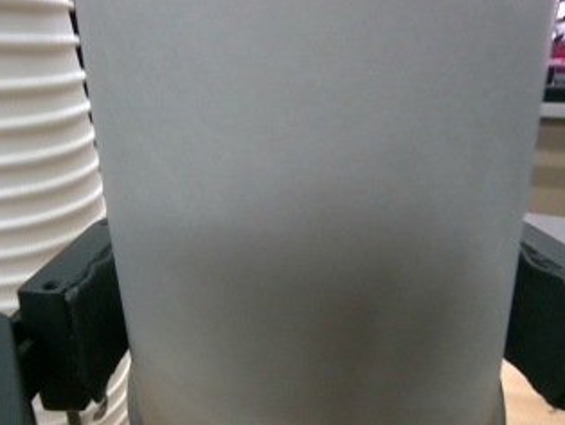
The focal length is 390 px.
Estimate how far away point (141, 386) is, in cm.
7.0
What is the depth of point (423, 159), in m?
0.05
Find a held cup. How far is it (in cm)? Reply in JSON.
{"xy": [315, 200], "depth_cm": 4.7}
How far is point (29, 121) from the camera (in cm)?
16.3
